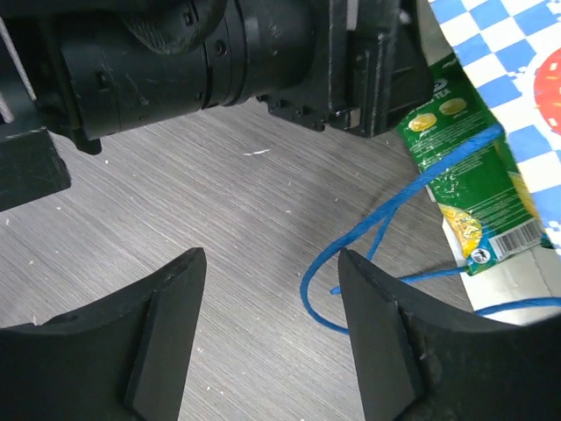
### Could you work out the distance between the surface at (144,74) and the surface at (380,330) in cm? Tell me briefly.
approx 11.4 cm

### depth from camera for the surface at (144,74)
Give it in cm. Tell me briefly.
Maybe 12.2 cm.

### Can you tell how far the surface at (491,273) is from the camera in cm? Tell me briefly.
Somewhere near 25.7 cm.

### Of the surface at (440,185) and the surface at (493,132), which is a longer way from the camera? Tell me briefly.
The more distant is the surface at (440,185).

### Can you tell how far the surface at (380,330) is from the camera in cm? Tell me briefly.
It's roughly 9.0 cm from the lens.

